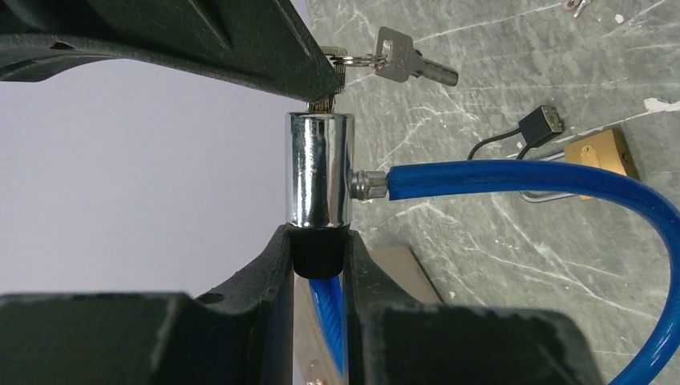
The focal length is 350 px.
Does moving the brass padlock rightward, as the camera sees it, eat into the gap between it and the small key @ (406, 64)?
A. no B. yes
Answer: A
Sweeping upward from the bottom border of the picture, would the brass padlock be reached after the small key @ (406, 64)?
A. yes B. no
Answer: B
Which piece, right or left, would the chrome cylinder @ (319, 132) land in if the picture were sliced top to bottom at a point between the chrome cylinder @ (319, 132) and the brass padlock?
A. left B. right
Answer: A
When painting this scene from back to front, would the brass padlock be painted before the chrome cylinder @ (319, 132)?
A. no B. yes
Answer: B
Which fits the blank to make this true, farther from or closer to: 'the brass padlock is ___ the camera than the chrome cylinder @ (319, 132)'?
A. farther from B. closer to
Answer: A
